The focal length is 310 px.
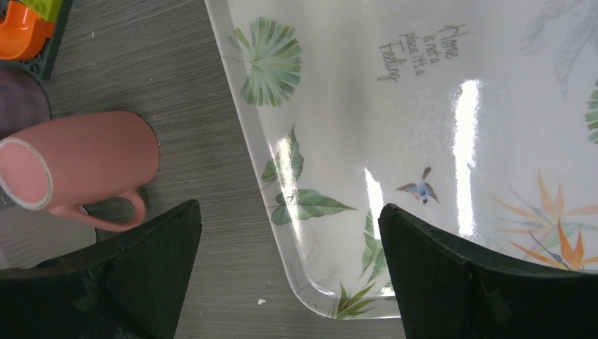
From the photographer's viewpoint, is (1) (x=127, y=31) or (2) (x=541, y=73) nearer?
(2) (x=541, y=73)

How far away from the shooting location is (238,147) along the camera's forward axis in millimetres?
287

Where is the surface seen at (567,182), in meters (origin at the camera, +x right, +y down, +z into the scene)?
(0.196, 0.007, 0.217)

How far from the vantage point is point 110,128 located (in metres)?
0.27

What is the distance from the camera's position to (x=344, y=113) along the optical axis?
246 mm

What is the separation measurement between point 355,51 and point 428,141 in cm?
8.8

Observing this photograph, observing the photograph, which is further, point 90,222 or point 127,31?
point 127,31

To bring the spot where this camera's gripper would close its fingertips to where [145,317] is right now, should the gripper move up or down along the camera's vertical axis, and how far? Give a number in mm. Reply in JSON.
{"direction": "down", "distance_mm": 27}

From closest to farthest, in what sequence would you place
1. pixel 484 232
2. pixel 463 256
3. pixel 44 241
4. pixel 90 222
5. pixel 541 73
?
pixel 463 256 → pixel 541 73 → pixel 484 232 → pixel 90 222 → pixel 44 241

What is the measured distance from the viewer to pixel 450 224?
247 mm

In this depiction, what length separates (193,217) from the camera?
0.14 m

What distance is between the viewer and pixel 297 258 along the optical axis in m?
0.29

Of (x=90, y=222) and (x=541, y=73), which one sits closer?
(x=541, y=73)

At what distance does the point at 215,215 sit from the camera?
0.31m

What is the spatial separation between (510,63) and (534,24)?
0.03 metres

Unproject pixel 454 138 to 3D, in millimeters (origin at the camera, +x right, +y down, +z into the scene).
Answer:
(120, -27, 229)

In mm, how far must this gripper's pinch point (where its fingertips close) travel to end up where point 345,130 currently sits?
121

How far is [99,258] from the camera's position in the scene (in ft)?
0.26

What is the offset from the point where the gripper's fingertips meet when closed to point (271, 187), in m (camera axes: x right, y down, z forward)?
(-0.019, -0.005, 0.125)

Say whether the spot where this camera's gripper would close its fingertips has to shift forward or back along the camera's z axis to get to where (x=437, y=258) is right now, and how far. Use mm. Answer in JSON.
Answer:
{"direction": "back", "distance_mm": 60}

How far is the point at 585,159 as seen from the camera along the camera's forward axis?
0.21m

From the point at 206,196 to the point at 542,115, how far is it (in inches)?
11.37

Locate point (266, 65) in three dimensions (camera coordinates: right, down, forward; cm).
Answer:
(-2.4, -9.0, 25.4)

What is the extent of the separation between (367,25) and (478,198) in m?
0.16

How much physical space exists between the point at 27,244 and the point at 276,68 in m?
0.30

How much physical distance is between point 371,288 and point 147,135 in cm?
25.9

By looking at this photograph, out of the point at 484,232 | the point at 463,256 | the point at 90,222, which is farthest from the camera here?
the point at 90,222
